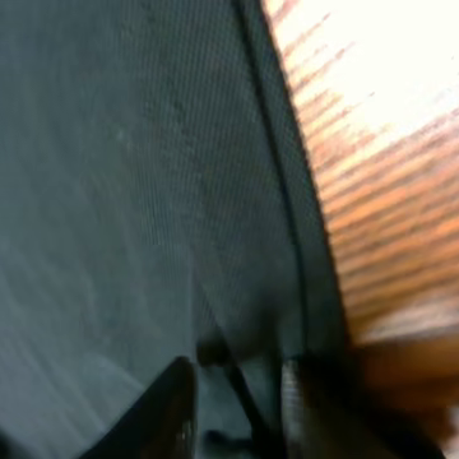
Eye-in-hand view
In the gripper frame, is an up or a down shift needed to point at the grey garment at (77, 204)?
up
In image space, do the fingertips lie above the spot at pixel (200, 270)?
no
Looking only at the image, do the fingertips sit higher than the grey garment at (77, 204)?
no
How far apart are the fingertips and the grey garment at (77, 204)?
roughly 2.6 inches
